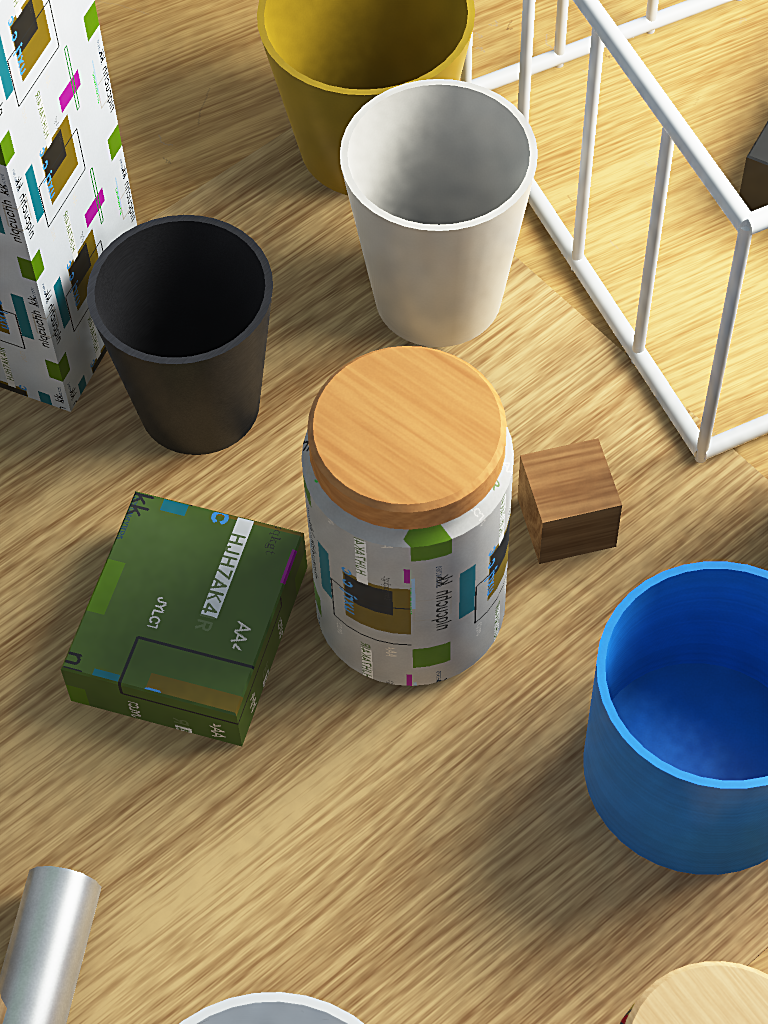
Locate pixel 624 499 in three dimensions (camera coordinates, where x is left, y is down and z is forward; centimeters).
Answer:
(-9.7, -0.5, 85.6)

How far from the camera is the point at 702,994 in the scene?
2.028ft

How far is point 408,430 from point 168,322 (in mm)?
188

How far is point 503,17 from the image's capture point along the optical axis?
3.266 ft

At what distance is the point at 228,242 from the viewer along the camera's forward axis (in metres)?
0.835

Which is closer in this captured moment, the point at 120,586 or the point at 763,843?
the point at 763,843

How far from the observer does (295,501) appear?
85.9cm

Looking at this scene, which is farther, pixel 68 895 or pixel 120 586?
pixel 120 586

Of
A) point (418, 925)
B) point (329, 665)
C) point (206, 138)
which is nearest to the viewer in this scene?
point (418, 925)

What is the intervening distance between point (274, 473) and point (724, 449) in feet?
0.599

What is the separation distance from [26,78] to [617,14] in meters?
0.354

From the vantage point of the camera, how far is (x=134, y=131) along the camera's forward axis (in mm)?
964

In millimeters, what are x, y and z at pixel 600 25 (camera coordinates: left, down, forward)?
(-80, -179, 784)

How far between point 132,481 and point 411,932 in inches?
8.77

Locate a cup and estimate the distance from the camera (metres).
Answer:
(438,180), 0.891 metres

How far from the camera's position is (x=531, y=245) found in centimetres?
92.5

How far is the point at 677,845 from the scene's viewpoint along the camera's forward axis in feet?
2.477

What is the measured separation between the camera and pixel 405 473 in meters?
0.711
